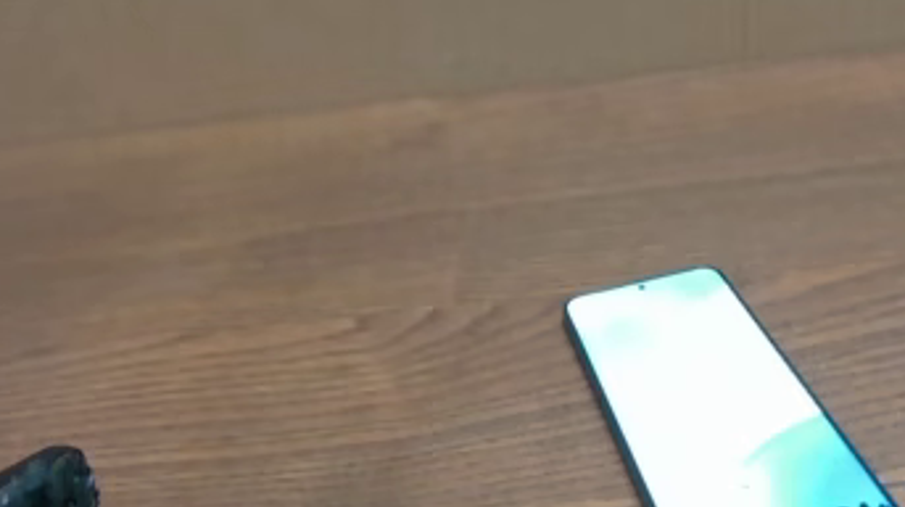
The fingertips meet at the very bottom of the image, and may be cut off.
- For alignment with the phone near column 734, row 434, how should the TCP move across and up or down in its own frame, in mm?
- Right by 78 millimetres, down by 141 millimetres.
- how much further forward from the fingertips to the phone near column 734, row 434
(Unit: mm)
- 167 millimetres.
